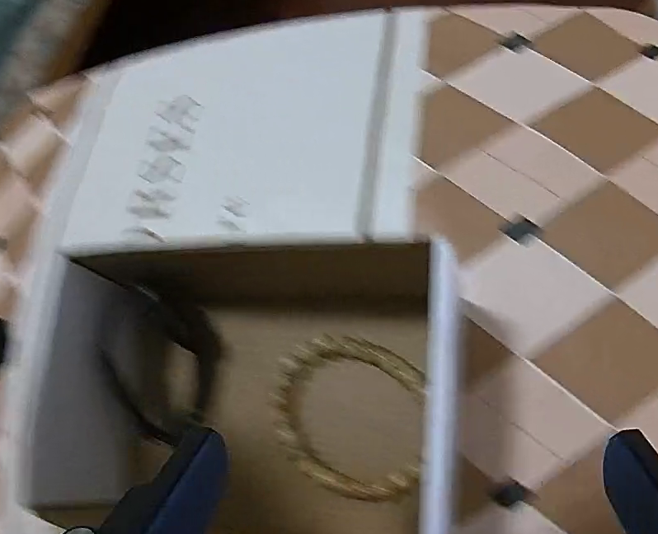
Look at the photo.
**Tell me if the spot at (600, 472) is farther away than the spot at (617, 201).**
No.

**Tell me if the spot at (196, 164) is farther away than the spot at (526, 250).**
Yes.

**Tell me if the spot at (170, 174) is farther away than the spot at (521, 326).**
Yes.

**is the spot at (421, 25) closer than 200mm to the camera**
No.

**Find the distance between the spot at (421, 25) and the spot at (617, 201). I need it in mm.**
160mm.

